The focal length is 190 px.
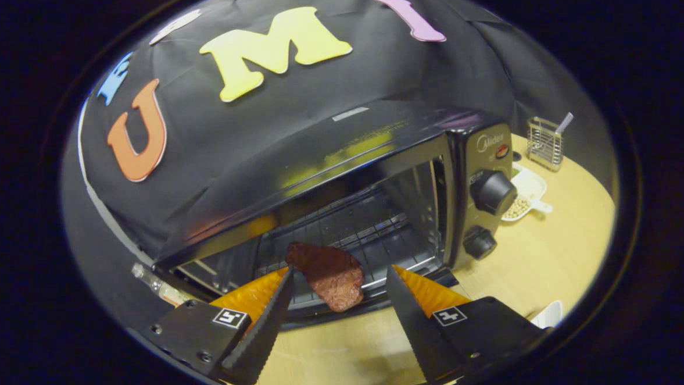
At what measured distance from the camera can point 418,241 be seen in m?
0.207

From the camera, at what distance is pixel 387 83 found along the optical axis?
0.404 m

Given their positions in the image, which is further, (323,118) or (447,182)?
(323,118)

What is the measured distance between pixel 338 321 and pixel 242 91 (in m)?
0.556

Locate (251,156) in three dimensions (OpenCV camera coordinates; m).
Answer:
(-0.222, -0.104, 0.415)

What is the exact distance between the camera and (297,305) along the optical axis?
0.181 meters

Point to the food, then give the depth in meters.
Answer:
(328, 273), 0.173 meters

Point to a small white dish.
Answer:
[526,194]

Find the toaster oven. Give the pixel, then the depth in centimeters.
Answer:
(336,177), 9.5 centimeters

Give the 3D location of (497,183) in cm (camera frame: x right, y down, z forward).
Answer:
(10.4, -0.8, 9.2)

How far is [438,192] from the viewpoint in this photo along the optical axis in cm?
12.5

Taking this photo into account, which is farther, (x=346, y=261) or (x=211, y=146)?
(x=211, y=146)

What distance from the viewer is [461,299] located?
0.244ft

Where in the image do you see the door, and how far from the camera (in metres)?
(366, 302), 0.168 metres

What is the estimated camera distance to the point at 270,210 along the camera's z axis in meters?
0.099

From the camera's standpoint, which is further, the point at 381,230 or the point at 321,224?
the point at 321,224

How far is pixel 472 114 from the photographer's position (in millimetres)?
92

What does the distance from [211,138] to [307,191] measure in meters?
0.441

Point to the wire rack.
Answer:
(364, 232)

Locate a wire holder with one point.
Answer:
(544, 142)

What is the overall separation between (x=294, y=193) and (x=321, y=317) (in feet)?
0.578

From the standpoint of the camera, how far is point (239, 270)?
22.0 cm

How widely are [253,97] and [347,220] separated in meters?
0.393
